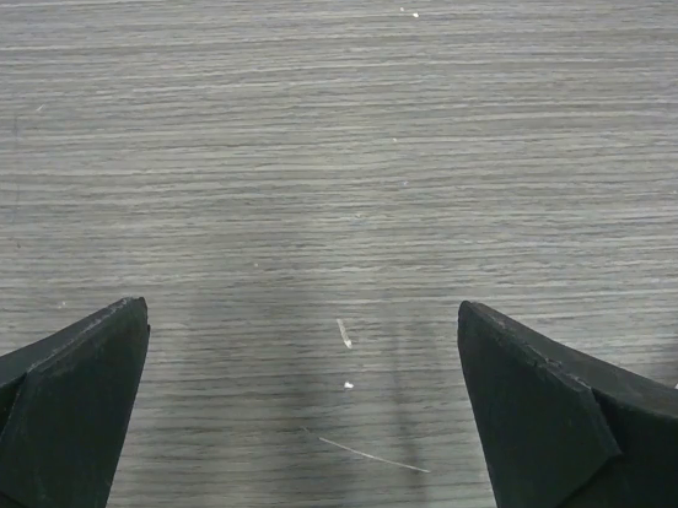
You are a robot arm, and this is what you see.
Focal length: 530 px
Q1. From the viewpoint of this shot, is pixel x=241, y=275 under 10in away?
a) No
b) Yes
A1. b

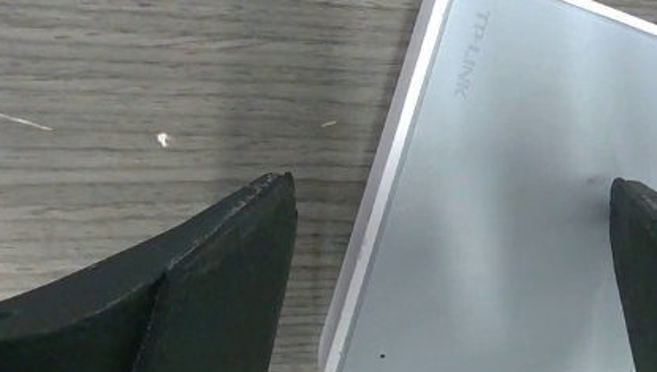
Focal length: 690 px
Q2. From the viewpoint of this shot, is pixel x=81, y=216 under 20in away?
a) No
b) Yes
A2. b

